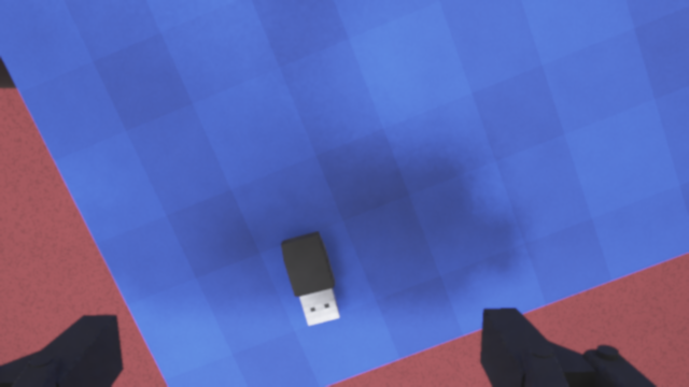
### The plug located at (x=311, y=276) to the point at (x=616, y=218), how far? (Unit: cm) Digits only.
11.2

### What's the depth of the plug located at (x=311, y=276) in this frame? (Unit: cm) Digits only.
19.3

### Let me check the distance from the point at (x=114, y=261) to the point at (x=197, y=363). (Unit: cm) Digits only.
5.0

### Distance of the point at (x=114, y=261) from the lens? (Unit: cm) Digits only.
19.9

